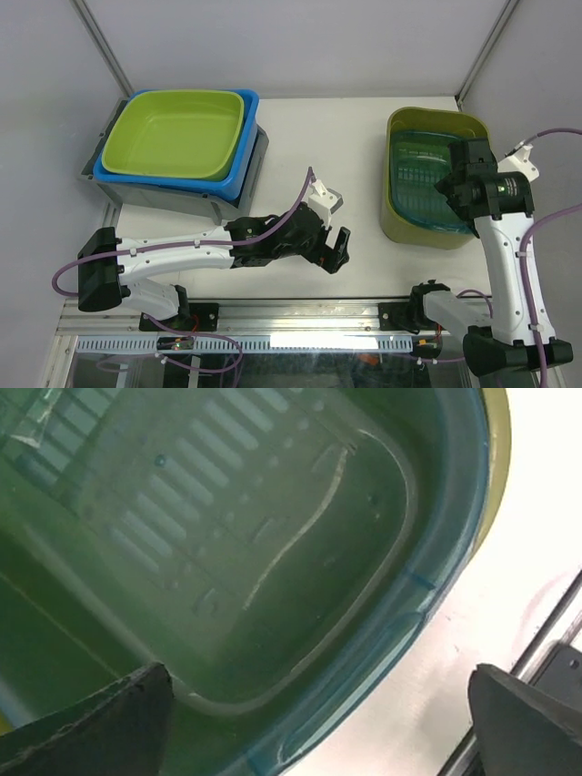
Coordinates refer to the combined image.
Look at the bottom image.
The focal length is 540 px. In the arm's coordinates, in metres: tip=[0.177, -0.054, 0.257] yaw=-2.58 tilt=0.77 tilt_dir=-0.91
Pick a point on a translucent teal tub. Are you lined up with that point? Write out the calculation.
Translucent teal tub: at (200, 500)
Spot straight below the gripper: (341, 633)
Offset right in the image ≈ -0.107 m
Offset up in the image ≈ 0.068 m
Image right, in the arm's axes = (cos(yaw), sin(yaw)) = (cos(-2.58), sin(-2.58)) = (-0.846, -0.533)
Image up, in the arm's axes = (-sin(yaw), cos(yaw)) = (0.533, -0.846)
Move = offset right × image right + offset up × image up = -0.107 × (-0.846, -0.533) + 0.068 × (0.533, -0.846) = (0.127, 0.000) m
New position = tip + move = (0.177, -0.054) + (0.127, 0.000) = (0.304, -0.054) m
Length of the move = √(0.127² + 0.000²) = 0.127 m
Lined up (within 0.02 m)? 0.127 ≥ 0.02, so no
